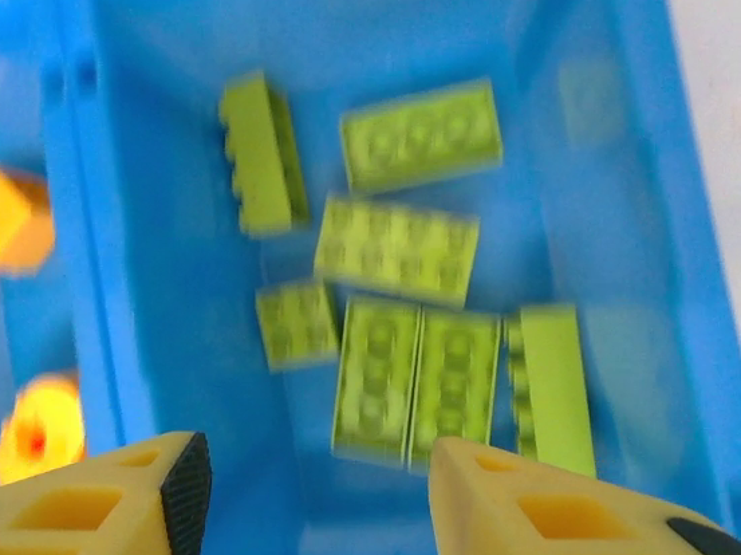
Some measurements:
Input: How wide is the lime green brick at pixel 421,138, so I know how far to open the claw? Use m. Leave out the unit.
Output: 0.037
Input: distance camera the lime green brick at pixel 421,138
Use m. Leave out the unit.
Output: 0.226
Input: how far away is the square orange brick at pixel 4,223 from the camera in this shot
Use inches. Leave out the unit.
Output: 9.8
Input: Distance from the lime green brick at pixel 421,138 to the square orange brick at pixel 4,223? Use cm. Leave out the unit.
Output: 19.7
